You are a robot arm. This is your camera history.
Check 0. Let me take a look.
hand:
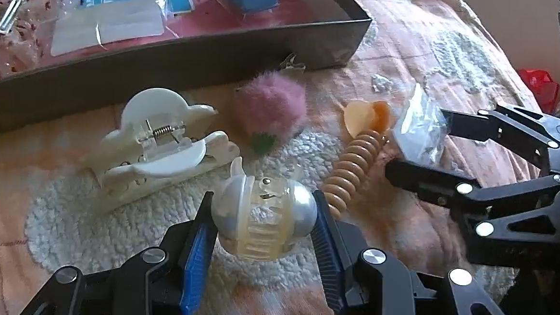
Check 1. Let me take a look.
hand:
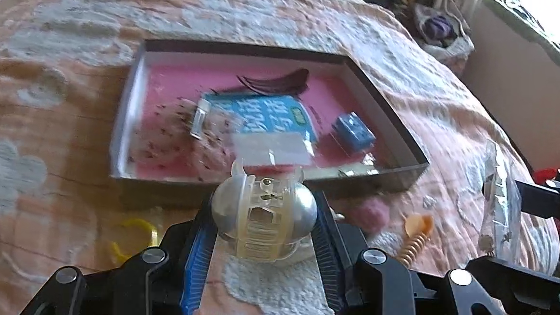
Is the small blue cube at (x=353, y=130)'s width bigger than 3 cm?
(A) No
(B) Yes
(B) Yes
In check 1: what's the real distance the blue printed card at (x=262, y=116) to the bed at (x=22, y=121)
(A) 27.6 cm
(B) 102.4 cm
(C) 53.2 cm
(A) 27.6 cm
